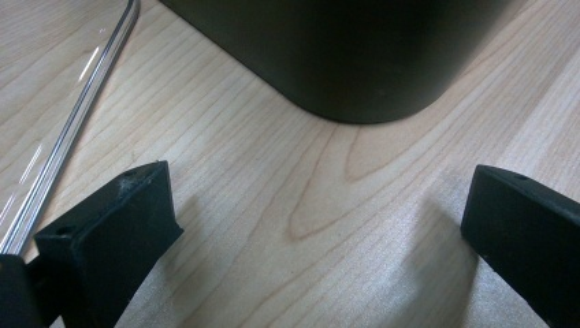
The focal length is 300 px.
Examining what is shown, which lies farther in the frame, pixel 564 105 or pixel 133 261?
pixel 564 105

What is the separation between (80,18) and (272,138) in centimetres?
10.9

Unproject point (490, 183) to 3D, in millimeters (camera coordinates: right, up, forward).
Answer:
(49, -5, 72)

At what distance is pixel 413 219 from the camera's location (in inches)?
3.79

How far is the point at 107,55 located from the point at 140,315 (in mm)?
104

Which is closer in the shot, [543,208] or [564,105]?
[543,208]

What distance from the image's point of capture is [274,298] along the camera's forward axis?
8.6cm

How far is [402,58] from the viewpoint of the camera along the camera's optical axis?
0.082m

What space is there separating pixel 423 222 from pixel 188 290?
7.6 cm

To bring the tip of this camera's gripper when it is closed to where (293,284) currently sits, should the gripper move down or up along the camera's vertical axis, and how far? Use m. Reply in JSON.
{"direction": "down", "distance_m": 0.028}

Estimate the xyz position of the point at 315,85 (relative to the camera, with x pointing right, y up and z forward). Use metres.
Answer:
(0.008, 0.026, 0.099)

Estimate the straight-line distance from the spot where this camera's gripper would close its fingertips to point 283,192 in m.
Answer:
0.018

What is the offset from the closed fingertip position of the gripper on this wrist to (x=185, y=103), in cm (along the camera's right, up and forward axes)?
(-5.0, 3.1, 0.2)

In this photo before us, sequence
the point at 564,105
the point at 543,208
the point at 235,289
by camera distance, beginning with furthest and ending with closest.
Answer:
the point at 564,105, the point at 235,289, the point at 543,208

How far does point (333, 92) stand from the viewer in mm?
98

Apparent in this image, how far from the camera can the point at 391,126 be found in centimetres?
11.1

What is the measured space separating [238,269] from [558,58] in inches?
6.16

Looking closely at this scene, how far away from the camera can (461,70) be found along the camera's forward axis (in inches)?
4.30

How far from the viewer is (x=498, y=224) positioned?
0.071 m

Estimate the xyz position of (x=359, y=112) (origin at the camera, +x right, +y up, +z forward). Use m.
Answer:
(0.024, 0.018, 0.104)

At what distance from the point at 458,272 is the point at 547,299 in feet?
0.094

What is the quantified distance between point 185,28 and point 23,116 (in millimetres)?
72

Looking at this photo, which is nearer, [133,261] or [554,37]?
[133,261]

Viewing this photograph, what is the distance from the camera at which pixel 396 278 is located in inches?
3.49

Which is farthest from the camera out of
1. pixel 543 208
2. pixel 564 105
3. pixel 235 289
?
pixel 564 105

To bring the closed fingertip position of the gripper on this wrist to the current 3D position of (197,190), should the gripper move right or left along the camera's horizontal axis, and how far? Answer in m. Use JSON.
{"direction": "left", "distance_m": 0.041}

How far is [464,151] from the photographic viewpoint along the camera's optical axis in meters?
0.107
